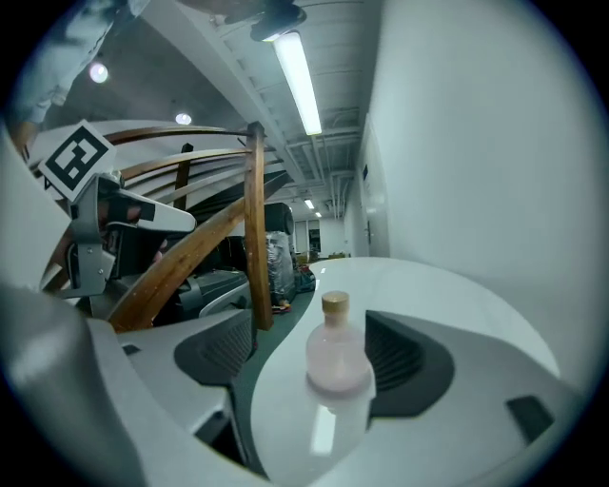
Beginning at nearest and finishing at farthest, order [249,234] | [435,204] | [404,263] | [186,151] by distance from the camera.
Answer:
[435,204], [404,263], [249,234], [186,151]

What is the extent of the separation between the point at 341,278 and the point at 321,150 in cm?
225.5

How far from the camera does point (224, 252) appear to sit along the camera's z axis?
60.15 inches

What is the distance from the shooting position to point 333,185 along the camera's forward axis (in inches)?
122.77

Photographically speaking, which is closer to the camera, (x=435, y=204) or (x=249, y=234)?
(x=435, y=204)

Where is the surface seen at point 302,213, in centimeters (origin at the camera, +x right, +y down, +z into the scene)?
(-6.7, -88.2, 447.3)

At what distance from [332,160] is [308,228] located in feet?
8.836

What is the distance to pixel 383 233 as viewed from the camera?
49.19 inches

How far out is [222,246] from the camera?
4.980 ft

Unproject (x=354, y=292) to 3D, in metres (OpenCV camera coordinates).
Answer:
(0.148, 0.151, 0.397)

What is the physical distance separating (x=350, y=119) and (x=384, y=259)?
1845 mm

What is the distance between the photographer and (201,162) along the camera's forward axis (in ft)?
6.574

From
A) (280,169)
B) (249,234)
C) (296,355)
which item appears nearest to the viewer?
(296,355)

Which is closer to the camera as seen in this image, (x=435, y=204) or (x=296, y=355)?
(x=296, y=355)

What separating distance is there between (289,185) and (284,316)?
278.9 centimetres

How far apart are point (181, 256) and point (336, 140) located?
2.133 metres

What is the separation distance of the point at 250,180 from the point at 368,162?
129.0cm

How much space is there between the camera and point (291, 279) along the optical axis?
6.819 ft

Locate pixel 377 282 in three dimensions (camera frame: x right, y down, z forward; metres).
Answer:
(0.255, 0.142, 0.458)

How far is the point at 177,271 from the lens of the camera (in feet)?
2.143

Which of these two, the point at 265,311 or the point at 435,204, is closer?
the point at 435,204

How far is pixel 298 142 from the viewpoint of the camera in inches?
71.63

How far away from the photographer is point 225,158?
8.421 feet
